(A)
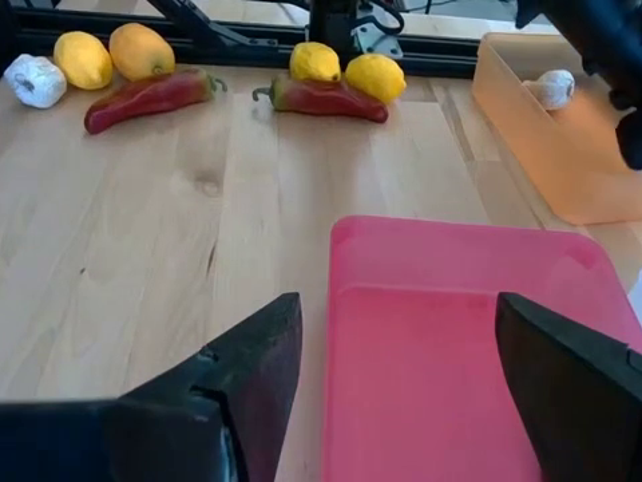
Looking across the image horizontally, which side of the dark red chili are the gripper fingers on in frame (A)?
right
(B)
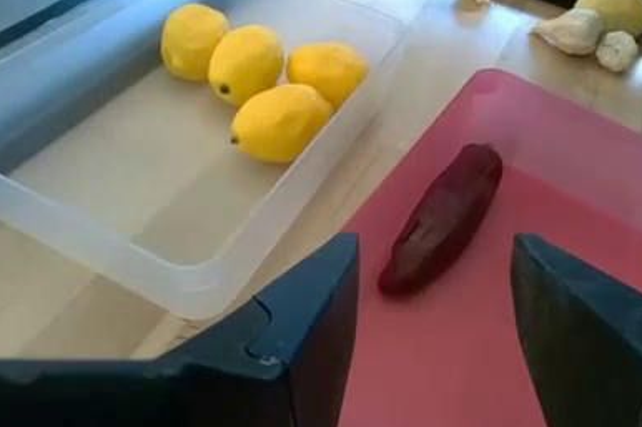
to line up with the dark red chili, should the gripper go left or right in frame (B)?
right
